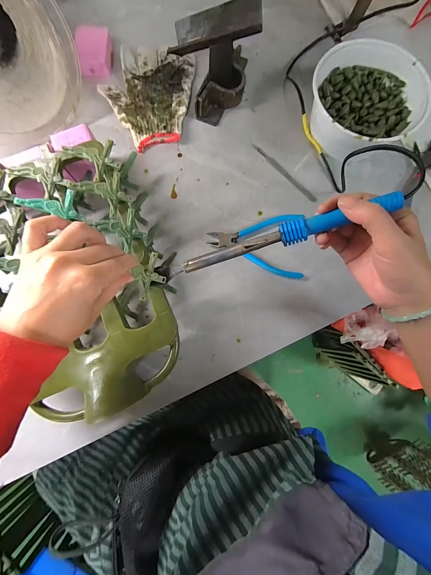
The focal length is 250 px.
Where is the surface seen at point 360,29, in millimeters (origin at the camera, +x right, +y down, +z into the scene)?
(266, -474, 455)

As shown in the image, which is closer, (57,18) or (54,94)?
(57,18)

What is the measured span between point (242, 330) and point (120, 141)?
37.1 centimetres

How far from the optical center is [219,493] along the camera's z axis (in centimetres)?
30.4

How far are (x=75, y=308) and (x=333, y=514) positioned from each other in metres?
0.267

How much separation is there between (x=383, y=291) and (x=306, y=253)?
0.140 metres

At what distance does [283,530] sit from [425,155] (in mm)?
545

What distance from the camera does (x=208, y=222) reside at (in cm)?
39.1

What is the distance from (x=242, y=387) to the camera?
45.8 centimetres

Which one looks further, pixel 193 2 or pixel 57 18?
pixel 193 2

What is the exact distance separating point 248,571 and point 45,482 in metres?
0.560

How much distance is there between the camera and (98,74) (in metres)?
0.425

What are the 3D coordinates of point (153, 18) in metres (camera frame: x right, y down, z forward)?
(-0.114, -0.498, 0.459)

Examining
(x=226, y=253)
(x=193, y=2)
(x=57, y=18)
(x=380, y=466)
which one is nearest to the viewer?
(x=226, y=253)

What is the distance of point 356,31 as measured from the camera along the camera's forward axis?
457mm

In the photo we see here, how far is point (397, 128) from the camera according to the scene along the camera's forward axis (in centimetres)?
37.8

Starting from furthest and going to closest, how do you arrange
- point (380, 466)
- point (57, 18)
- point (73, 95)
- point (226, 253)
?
point (380, 466) → point (73, 95) → point (57, 18) → point (226, 253)

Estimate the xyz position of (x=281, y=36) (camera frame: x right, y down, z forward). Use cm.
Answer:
(12.3, -46.7, 46.1)

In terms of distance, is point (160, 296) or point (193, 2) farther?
point (193, 2)

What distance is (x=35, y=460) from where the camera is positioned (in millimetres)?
326

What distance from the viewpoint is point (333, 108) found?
39.2 centimetres

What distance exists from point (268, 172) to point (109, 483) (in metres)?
0.637

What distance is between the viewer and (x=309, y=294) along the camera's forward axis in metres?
0.375
